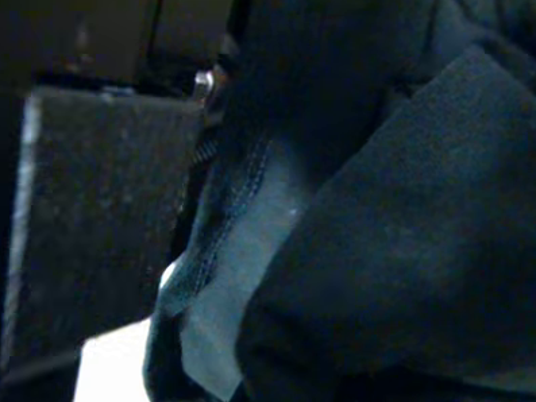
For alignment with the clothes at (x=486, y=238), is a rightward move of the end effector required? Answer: Yes.
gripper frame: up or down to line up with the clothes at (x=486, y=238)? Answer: Up.
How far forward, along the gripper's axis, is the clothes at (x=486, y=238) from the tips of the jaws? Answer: 0.3 inches.
